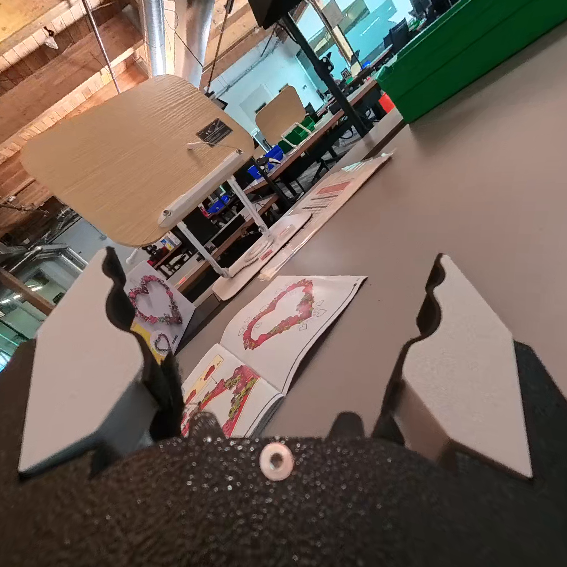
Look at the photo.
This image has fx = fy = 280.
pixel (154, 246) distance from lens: 394.0 centimeters
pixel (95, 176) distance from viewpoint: 40.9 centimeters
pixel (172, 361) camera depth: 10.2 centimeters
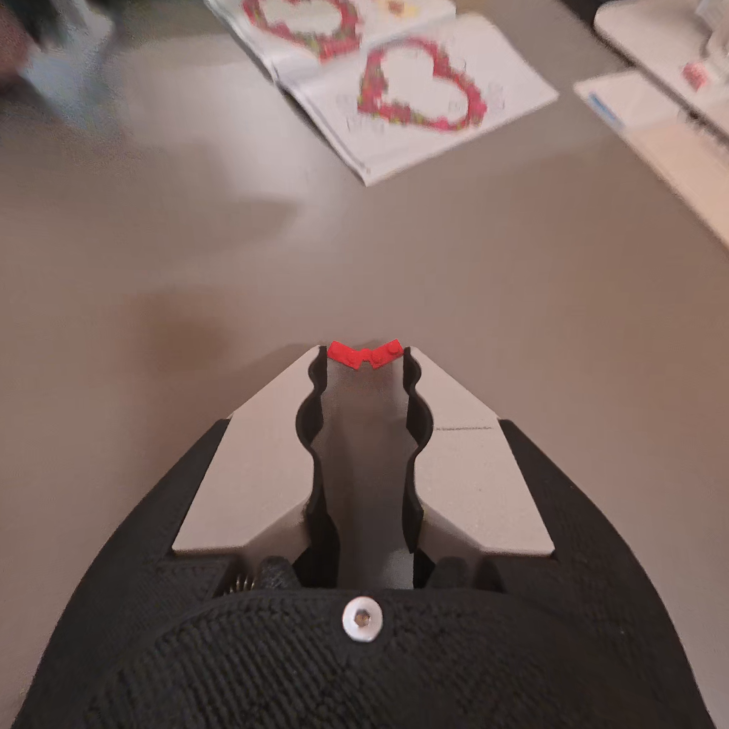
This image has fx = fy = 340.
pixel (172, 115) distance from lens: 24.6 centimeters
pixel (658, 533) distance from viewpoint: 14.0 centimeters
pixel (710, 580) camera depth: 13.3 centimeters
